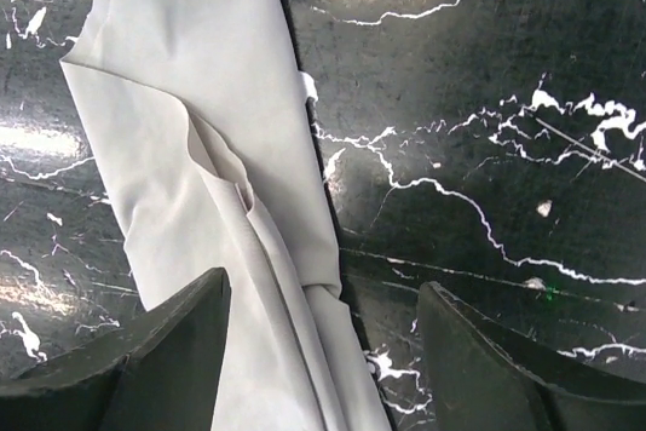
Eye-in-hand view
depth at the fabric at [180, 69] (inches): 7
required lateral move for the fabric at [180, 69]: left
